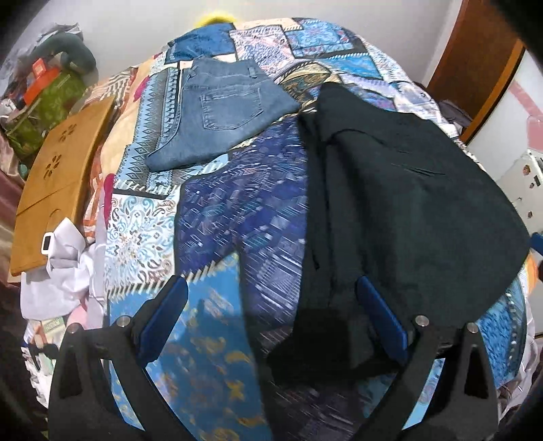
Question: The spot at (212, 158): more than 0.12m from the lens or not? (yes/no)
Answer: yes

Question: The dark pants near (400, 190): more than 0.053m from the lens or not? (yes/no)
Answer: yes

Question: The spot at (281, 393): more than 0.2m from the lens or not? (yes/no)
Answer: no

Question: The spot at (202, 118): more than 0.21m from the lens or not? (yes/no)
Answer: yes

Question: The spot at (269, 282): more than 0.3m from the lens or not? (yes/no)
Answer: no

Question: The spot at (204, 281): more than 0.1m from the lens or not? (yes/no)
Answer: yes

